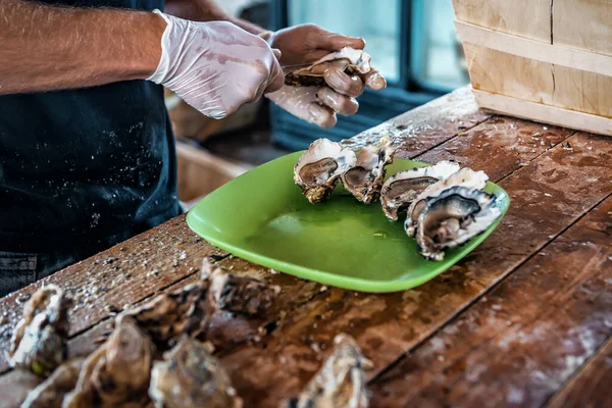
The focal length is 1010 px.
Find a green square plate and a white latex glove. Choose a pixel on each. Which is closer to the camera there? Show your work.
Green square plate: pixel (318, 232), depth ≈ 93.9 cm
White latex glove: pixel (215, 65), depth ≈ 104.7 cm
Compare the depths: 93.9 < 104.7
Closer: green square plate
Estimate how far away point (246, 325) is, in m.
0.819
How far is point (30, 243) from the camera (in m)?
1.087
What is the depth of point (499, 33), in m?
1.130
